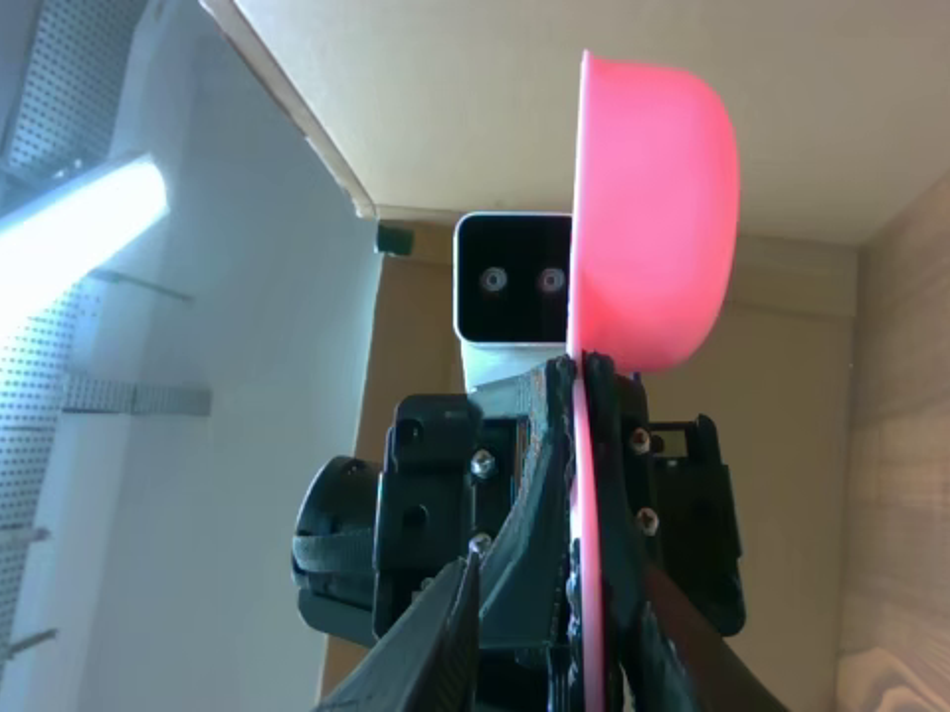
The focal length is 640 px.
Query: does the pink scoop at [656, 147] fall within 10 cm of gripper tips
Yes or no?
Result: Yes.
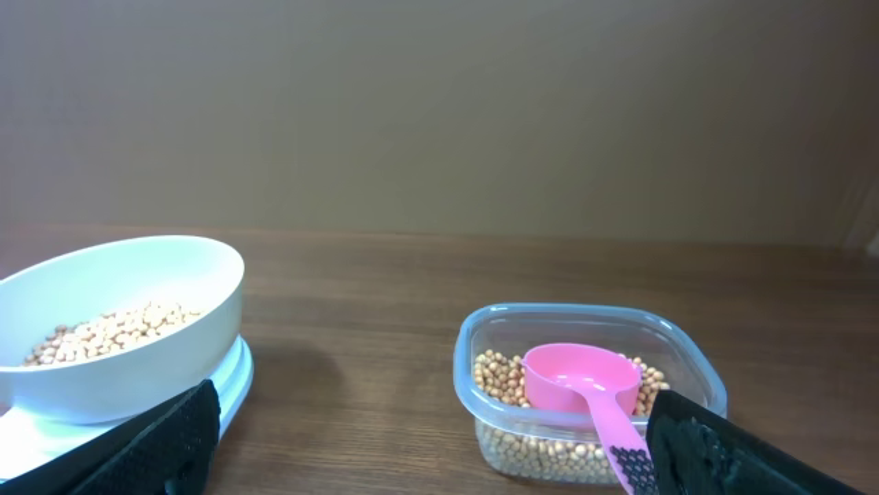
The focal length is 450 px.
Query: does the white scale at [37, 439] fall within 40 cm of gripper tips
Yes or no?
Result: Yes.
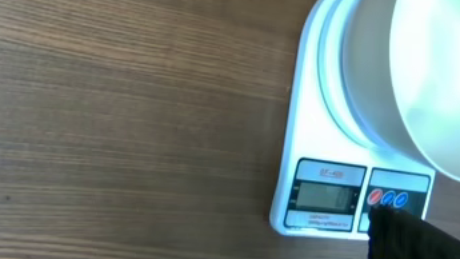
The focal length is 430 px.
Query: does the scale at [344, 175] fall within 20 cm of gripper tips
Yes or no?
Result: No.
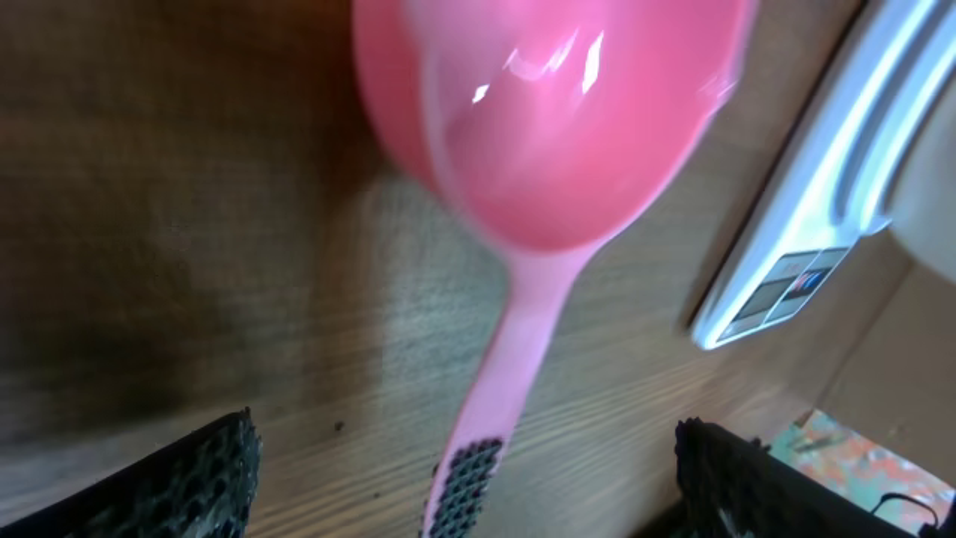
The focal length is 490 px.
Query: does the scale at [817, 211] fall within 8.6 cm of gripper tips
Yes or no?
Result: No.
